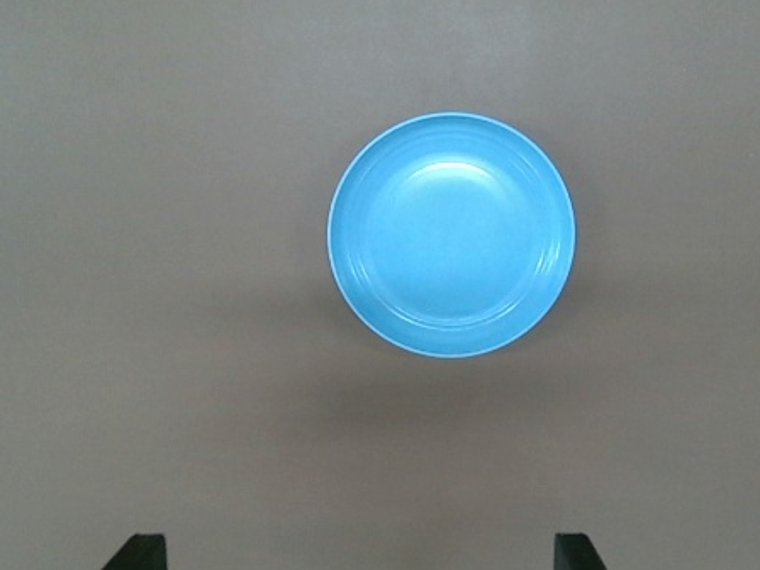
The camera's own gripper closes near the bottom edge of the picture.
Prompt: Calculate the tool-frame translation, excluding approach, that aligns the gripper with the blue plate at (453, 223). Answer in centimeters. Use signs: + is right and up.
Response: (5.1, 9.1)

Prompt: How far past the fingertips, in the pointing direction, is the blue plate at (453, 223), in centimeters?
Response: 38.8

